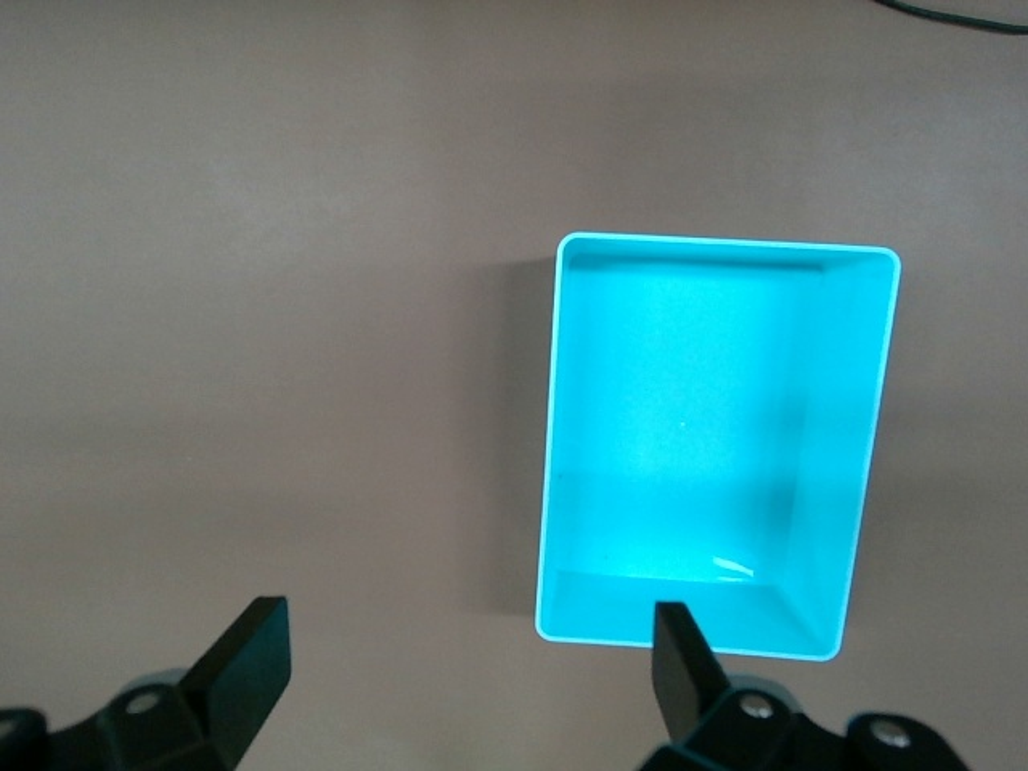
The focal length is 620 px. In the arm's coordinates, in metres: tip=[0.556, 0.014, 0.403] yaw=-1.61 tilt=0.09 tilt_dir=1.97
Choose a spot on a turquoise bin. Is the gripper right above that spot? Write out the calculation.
Turquoise bin: pixel (718, 365)
Spot straight below the gripper: (535, 386)
Error right in the picture ~ 0.160 m
Error up in the picture ~ 0.018 m
Picture right, in the arm's axes = (cos(yaw), sin(yaw)) = (cos(-1.61), sin(-1.61)) = (-0.039, -0.999)
Picture up, in the arm's axes = (-sin(yaw), cos(yaw)) = (0.999, -0.039)
Move = error right * picture right + error up * picture up = 0.160 * (-0.039, -0.999) + 0.018 * (0.999, -0.039) = (0.012, -0.161) m
Target = tip + move = (0.556, 0.014) + (0.012, -0.161) = (0.568, -0.147) m
Distance to move = sqrt(0.012**2 + (-0.161)**2) = 0.161 m
Lined up (within 0.02 m)? 0.161 >= 0.02, so no
